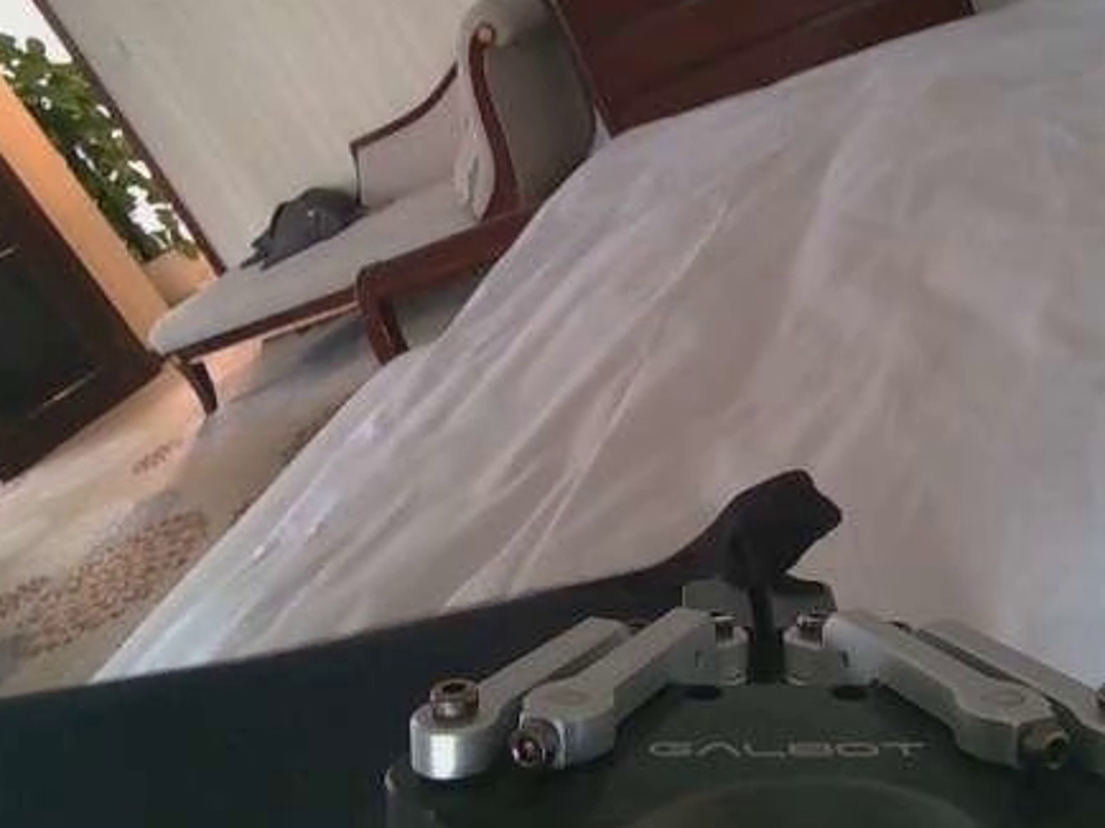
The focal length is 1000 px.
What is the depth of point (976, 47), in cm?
115.8
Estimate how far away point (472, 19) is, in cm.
279.7
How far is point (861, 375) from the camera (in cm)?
62.7
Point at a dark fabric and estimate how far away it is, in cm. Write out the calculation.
Position in the image: (316, 215)
Edge pixels: (253, 246), (353, 196)
Apparent span = √((353 − 253)² + (246 − 196)²) = 112 px
Actual span ≈ 44.9 cm
Depth = focal length × actual span / apparent span = 1000 × 44.9 / 112 = 400.9 cm
